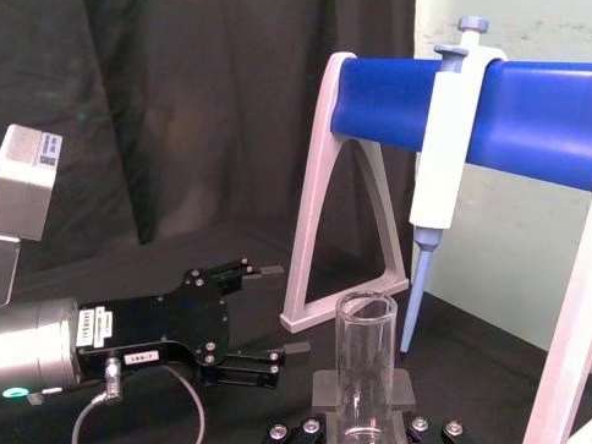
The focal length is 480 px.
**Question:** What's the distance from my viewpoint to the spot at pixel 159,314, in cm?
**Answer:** 33.6 cm from the camera.

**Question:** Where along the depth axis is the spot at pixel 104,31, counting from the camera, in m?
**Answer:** Somewhere near 0.651 m.

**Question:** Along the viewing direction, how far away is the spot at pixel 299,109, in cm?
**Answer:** It's roughly 82.2 cm from the lens.

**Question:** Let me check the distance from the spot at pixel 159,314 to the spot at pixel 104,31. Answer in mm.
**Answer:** About 474 mm.

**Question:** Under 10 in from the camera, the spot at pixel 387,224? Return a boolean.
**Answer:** False

